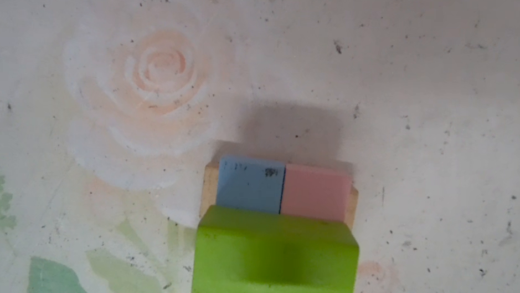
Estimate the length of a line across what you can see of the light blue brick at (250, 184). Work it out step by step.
Real size ≈ 2.9 cm
Edge pixels: (217, 180), (283, 188)
Size in the image = √((283 - 217)² + (188 - 180)²) = 66 px
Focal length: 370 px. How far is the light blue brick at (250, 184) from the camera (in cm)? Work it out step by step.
Distance = focal length · real size / size in the image = 370 · 2.9 / 66 = 16.3 cm
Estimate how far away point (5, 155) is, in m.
0.192
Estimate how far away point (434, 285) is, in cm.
20.1
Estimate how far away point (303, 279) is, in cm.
13.7
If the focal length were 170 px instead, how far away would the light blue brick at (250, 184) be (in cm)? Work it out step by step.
Distance = focal length · real size / size in the image = 170 · 2.9 / 66 = 7.5 cm
